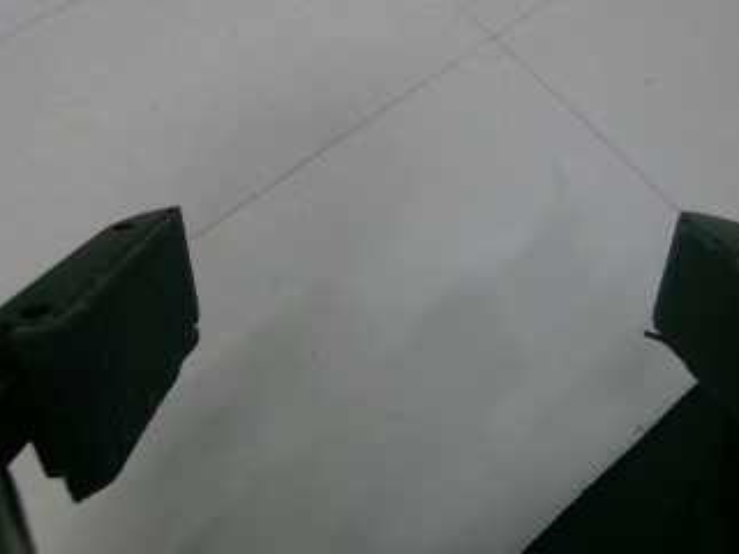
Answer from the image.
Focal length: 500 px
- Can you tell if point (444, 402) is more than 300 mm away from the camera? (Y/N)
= N
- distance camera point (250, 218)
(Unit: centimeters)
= 13.6
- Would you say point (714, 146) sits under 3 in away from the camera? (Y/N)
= N
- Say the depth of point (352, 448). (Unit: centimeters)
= 11.6
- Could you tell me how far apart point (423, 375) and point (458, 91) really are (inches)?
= 3.3
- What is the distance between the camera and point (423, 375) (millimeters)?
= 120
